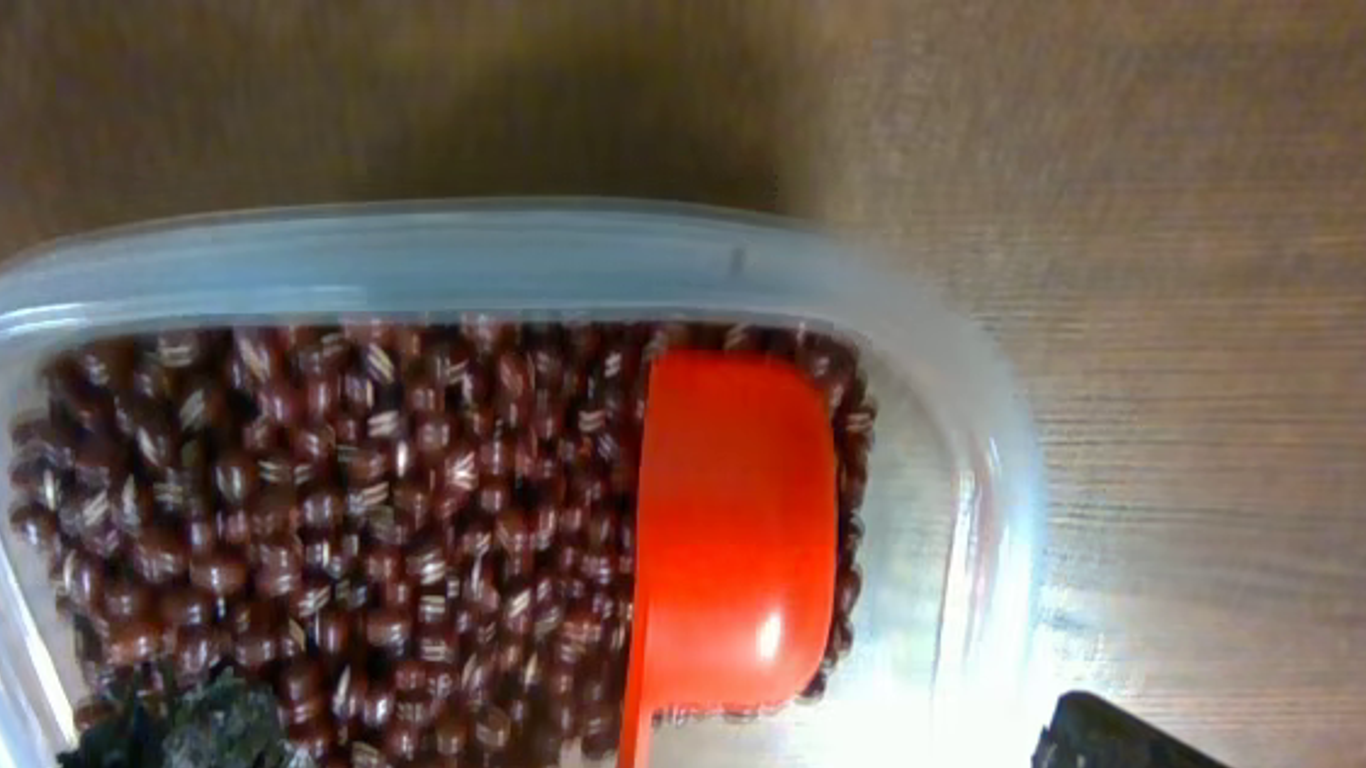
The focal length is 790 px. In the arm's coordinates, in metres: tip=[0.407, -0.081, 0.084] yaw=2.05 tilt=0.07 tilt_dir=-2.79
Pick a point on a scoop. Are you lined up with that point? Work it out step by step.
Scoop: at (735, 511)
Where the gripper would land: (669, 640)
Offset right in the picture ≈ 0.009 m
Offset up in the picture ≈ 0.019 m
Picture right, in the arm's axes = (cos(yaw), sin(yaw)) = (cos(2.05), sin(2.05)) = (-0.461, 0.887)
Picture up, in the arm's axes = (-sin(yaw), cos(yaw)) = (-0.887, -0.461)
Move = offset right × picture right + offset up × picture up = 0.009 × (-0.461, 0.887) + 0.019 × (-0.887, -0.461) = (-0.021, -0.001) m
Goal = tip + move = (0.407, -0.081) + (-0.021, -0.001) = (0.386, -0.082) m
Length of the move = √((-0.021)² + (-0.001)²) = 0.021 m
Lined up (within 0.02 m)? 0.021 ≥ 0.02, so no
